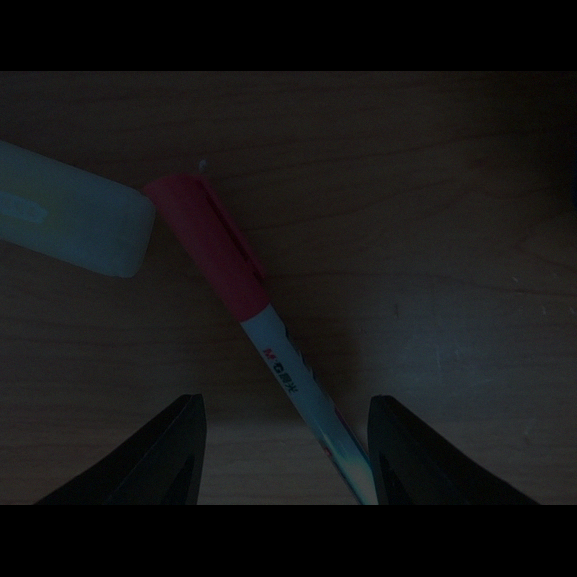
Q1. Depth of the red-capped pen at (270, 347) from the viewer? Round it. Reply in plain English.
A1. Judging by eye, the red-capped pen at (270, 347) is 9 cm from the camera.

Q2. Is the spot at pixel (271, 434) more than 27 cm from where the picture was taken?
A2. nope

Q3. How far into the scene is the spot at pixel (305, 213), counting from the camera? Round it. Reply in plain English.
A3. Seen from the camera, the spot at pixel (305, 213) lies at a depth of 10 cm.

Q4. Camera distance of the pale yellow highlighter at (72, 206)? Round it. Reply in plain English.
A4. The camera is separated from the pale yellow highlighter at (72, 206) by 8 cm.

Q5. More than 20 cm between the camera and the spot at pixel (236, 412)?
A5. nope

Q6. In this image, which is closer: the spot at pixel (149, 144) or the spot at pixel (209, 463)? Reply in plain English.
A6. Between the spot at pixel (149, 144) and the spot at pixel (209, 463), the one that comes first in depth is the spot at pixel (149, 144).

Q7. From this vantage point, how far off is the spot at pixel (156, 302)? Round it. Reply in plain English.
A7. The spot at pixel (156, 302) lies at roughly 10 cm from the camera.

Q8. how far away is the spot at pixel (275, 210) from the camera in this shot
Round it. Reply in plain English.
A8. The spot at pixel (275, 210) is at a depth of 10 cm.

